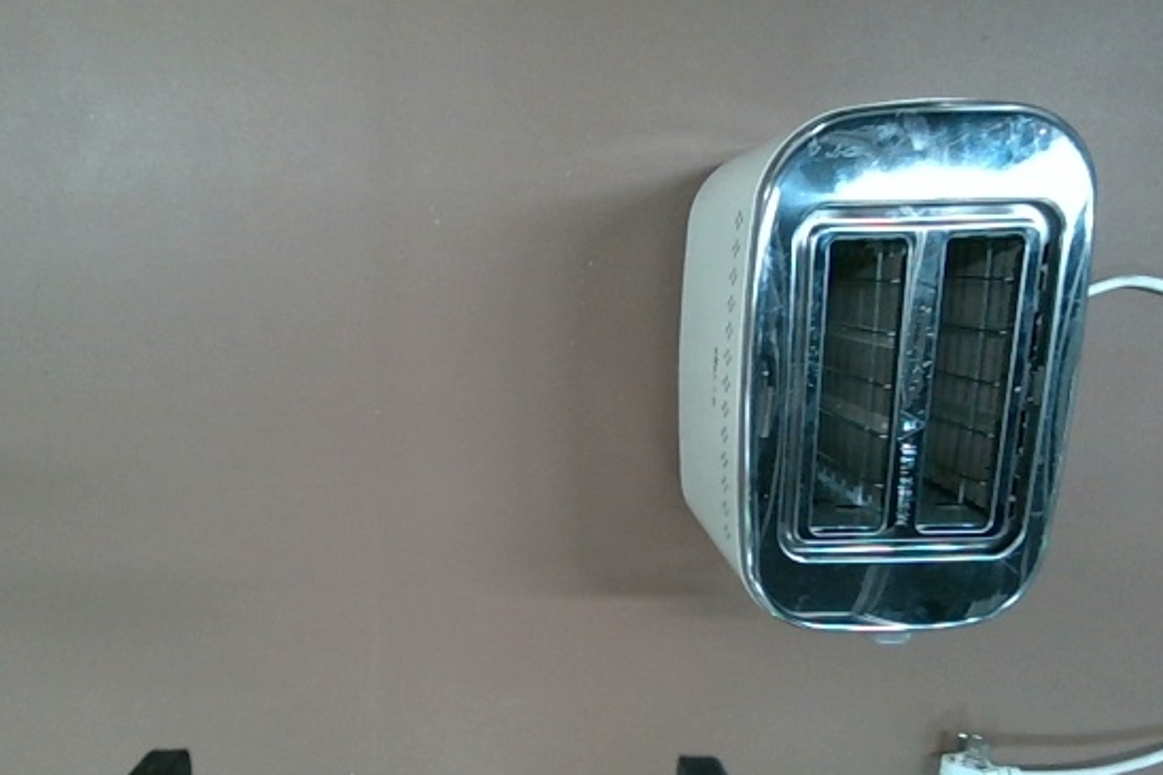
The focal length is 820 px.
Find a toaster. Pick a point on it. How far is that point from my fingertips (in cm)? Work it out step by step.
Where the fingertips would meet: at (441, 774), depth ~ 16.4 cm
Toaster: at (888, 260), depth ~ 38.4 cm
Forward = object depth - fingertip depth = 38.4 - 16.4 = 22.0 cm
Right of the fingertips ~ 19.5 cm
Down from the fingertips ~ -16.1 cm
Total distance = sqrt(forward**2 + right**2 + down**2) = sqrt(22.0**2 + 19.5**2 + (-16.1)**2) = 33.5 cm
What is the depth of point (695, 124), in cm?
52.2
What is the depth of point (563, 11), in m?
0.508
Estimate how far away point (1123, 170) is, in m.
0.526
